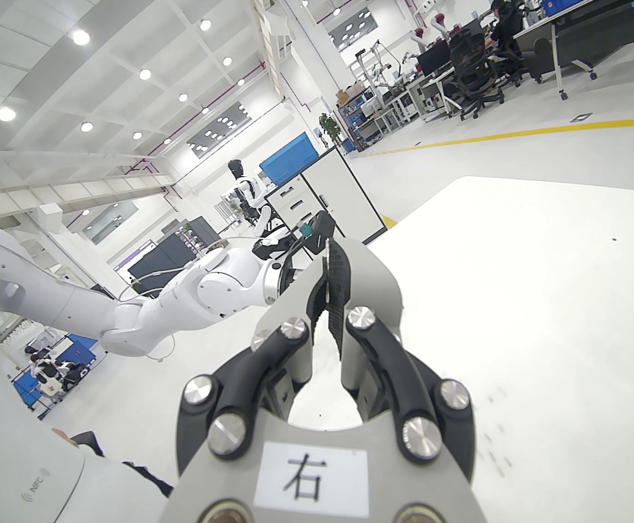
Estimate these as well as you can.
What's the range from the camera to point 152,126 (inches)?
Depth: 222 inches.

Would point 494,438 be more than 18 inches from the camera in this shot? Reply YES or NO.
NO

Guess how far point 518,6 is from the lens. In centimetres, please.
The depth is 285 centimetres.

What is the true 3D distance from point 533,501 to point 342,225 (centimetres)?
roughly 241 centimetres

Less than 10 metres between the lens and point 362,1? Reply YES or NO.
YES

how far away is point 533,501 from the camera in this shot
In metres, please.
Roughly 0.17 metres.

